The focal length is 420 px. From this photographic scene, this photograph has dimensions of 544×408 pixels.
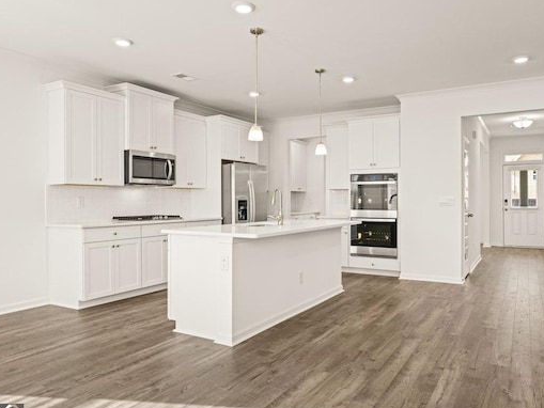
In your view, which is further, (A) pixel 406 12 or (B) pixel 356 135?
(B) pixel 356 135

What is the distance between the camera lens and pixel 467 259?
6329mm

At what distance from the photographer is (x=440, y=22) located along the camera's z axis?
11.6 ft

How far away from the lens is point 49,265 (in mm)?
4885

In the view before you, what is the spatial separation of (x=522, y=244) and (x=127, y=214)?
926cm

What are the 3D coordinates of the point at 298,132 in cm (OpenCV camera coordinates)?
(51, -133, 780)

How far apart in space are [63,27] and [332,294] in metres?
3.91

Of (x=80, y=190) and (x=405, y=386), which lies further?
(x=80, y=190)

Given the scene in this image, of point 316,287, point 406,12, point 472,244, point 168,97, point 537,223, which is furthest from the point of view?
point 537,223

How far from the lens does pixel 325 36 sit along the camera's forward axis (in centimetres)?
392

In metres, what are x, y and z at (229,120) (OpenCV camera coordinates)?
(-0.68, -1.35, 6.75)

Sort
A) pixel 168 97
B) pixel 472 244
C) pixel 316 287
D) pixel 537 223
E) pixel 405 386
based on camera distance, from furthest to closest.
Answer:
1. pixel 537 223
2. pixel 472 244
3. pixel 168 97
4. pixel 316 287
5. pixel 405 386

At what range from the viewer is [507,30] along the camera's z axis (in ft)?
11.9

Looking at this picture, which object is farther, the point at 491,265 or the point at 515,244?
the point at 515,244

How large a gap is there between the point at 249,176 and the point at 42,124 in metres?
3.17

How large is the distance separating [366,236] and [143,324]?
3.73 metres

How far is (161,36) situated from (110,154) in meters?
1.78

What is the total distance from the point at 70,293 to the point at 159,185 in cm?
176

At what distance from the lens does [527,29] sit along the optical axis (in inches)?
142

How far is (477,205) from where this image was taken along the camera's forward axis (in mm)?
8307

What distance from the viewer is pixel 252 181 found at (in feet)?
23.4

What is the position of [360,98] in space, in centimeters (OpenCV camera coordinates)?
(136, -161, 630)

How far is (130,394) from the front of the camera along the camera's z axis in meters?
2.57
